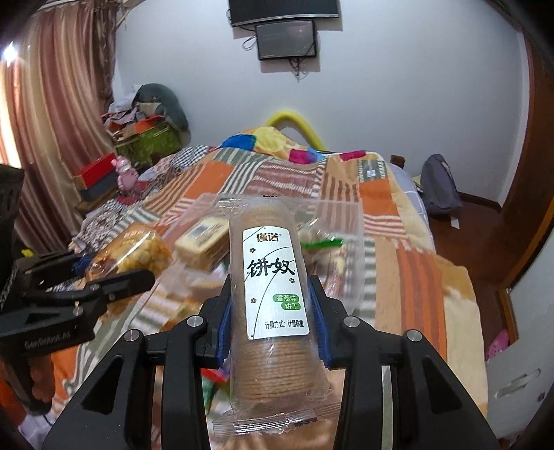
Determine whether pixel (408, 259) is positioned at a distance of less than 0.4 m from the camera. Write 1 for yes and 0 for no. 1
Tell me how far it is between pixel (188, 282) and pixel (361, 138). 1.506 m
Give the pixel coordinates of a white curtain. I can't find the white curtain in this picture.
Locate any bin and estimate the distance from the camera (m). (345, 221), 0.280 m
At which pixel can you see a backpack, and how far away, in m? (439, 186), 1.095 m
